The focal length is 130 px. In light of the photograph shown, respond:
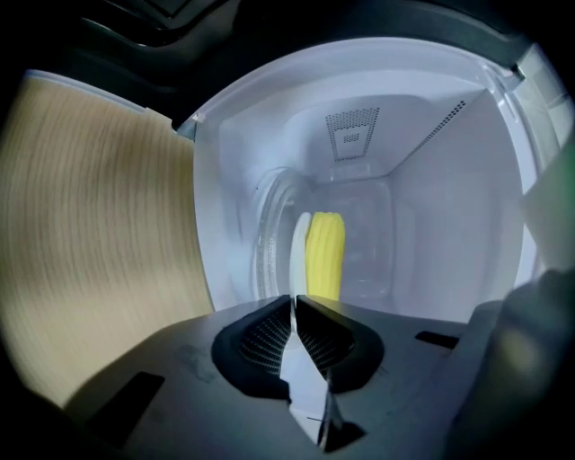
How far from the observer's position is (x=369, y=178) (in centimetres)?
23.7

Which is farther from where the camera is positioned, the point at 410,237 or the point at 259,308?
the point at 410,237

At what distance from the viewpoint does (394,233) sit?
0.740 ft

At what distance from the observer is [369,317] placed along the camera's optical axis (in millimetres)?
61

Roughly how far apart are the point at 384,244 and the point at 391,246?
0.050ft

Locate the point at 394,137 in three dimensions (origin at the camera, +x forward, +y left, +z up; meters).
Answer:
(0.122, -0.128, 0.110)

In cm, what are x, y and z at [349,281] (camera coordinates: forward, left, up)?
(27.5, -13.3, -11.8)

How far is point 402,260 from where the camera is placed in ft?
0.674

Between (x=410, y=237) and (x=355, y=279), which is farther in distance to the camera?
(x=355, y=279)

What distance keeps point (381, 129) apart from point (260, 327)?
0.697 ft

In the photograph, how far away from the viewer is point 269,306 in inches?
3.26

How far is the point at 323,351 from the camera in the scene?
70mm

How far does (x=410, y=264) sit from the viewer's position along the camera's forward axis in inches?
7.12

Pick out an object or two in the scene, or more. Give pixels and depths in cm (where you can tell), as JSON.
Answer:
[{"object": "yellow corn", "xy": [325, 254], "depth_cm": 13.6}, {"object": "glass turntable", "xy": [269, 235]}, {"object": "small white dish", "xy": [300, 252]}]

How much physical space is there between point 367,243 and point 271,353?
25.6cm

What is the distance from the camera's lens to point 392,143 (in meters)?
0.134

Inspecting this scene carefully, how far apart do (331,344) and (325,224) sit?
107 mm
